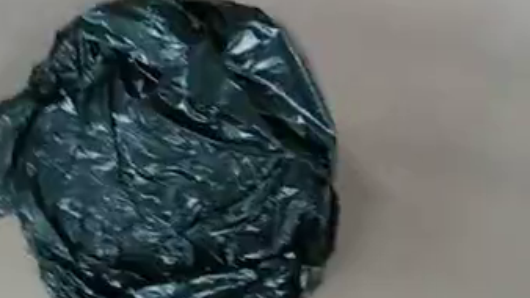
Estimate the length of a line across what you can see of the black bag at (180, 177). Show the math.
Actual size ≈ 33.0 cm
Edge pixels: (40, 65), (315, 286)
Size in pixels = √((315 - 40)² + (286 - 65)²) = 353 px
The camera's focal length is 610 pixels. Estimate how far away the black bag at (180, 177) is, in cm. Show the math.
Distance from the camera = focal length × actual size / size in pixels = 610 × 33.0 / 353 = 57.0 cm
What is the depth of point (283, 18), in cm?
56.3
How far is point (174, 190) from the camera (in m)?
0.612
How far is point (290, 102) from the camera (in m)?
0.551
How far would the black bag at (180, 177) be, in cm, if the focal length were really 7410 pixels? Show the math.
Distance from the camera = focal length × actual size / size in pixels = 7410 × 33.0 / 353 = 692.7 cm
